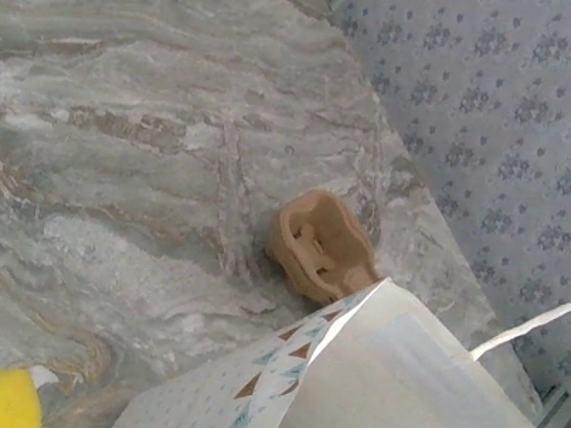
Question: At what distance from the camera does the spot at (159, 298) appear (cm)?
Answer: ~49.4 centimeters

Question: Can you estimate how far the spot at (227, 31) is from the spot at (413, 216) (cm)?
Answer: ~34.9 centimeters

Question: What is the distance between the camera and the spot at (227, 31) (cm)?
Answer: ~70.4 centimeters

